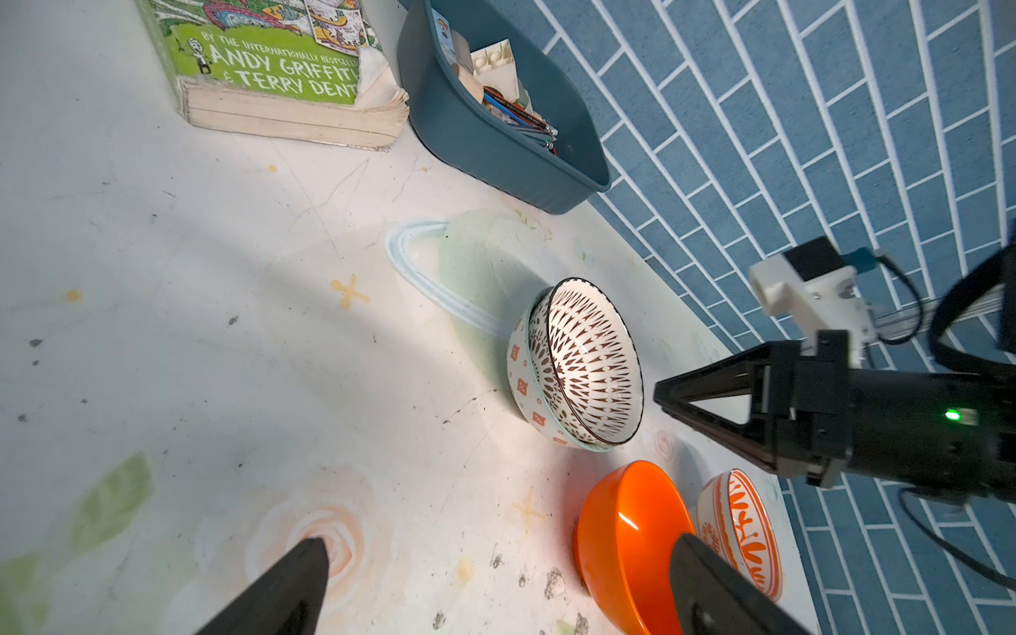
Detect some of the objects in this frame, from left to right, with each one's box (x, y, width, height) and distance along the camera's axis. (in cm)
green paperback book: [137, 0, 271, 149], 22.0 cm
blue plastic basket: [398, 0, 211, 214], 29.2 cm
white orange patterned bowl: [507, 306, 105, 145], 23.4 cm
white patterned bowl: [527, 288, 86, 163], 22.3 cm
white orange patterned bowl: [529, 278, 115, 168], 30.5 cm
orange bowl: [573, 461, 121, 174], 28.5 cm
white orange patterned bowl: [695, 469, 89, 133], 32.8 cm

